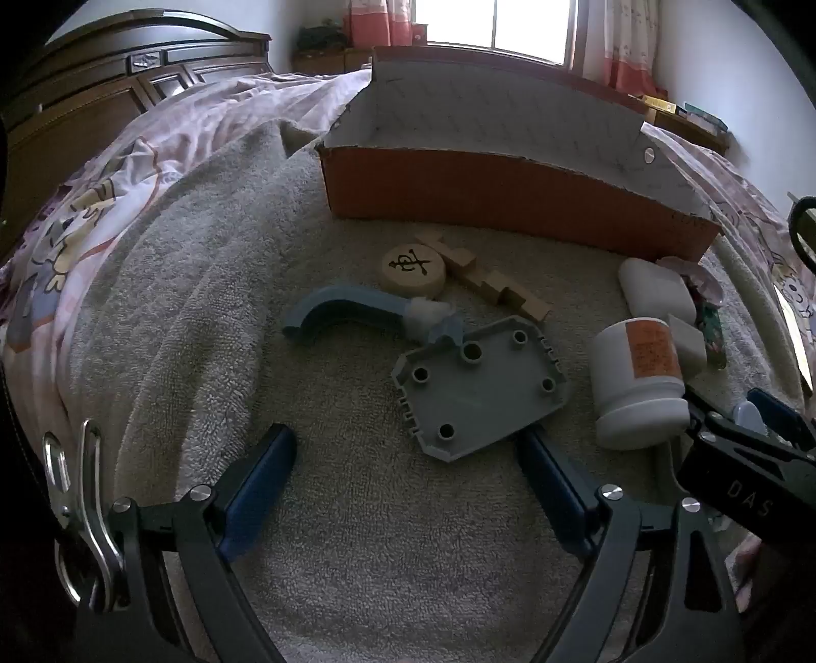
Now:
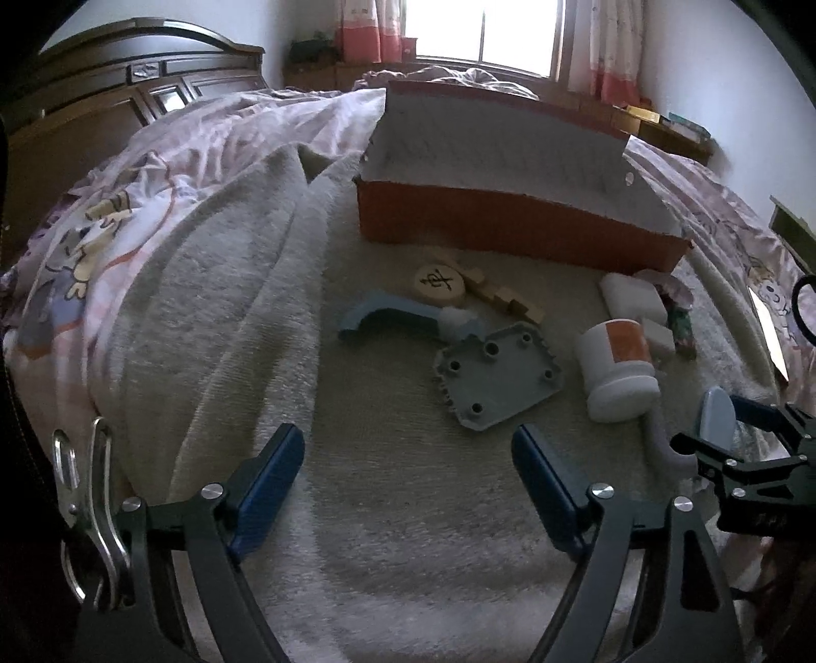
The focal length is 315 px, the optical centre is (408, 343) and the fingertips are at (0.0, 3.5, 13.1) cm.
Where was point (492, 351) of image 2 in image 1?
[473, 354]
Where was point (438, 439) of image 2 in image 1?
[396, 468]
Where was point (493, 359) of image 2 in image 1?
[474, 365]
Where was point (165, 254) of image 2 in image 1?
[129, 242]
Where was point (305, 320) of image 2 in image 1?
[242, 315]
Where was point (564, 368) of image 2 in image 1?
[569, 378]
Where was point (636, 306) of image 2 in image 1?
[660, 300]
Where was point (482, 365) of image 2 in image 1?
[459, 373]
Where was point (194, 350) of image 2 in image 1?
[136, 347]
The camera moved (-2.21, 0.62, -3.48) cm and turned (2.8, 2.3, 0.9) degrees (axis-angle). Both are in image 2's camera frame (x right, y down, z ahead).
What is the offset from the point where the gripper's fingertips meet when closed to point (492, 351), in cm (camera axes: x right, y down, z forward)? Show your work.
Match in image 1: (473, 354)
Lens distortion: small
Corrected for the turn = (473, 354) rotated by (-2.8, -2.3, -0.9) degrees = (460, 368)
Disparity in x = 460 - 492 = -32 px
Pixels from centre = 460 - 408 = 52 px
Depth = (focal length · move right - pixels from centre · move ahead) / disparity = (315 · (-2.21) - 52 · (-3.48)) / (-32) = (-696.15 - (-180.96)) / (-32) = -515.19 / (-32) = 16.1 cm
Right of the camera = (x - centre x) · depth / focal length = (492 - 408) · 16.1 / 315 = 4.3 cm
Down from the camera = (y - centre y) · depth / focal length = (351 - 343) · 16.1 / 315 = 0.4 cm
From the fingertips = (right, down, depth) - fingertips = (4.3, 0.4, 16.1) - (0.0, 3.5, 13.1) = (4.3, -3.1, 3.0) cm
Between the fingers? no
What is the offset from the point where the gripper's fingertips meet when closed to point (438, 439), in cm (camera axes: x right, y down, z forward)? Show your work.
Match in image 1: (396, 468)
Lens distortion: small
Corrected for the turn = (396, 468) rotated by (-2.8, -2.3, -0.9) degrees = (385, 487)
Disparity in x = 385 - 438 = -53 px
Pixels from centre = 385 - 408 = -23 px
Depth = (focal length · move right - pixels from centre · move ahead) / disparity = (315 · (-2.21) - (-23) · (-3.48)) / (-53) = (-696.15 - 80.04) / (-53) = -776.19 / (-53) = 14.6 cm
Right of the camera ≈ 1.4 cm
Down from the camera ≈ 4.6 cm
From the fingertips = (right, down, depth) - fingertips = (1.4, 4.6, 14.6) - (0.0, 3.5, 13.1) = (1.4, 1.1, 1.5) cm
Between the fingers? maybe
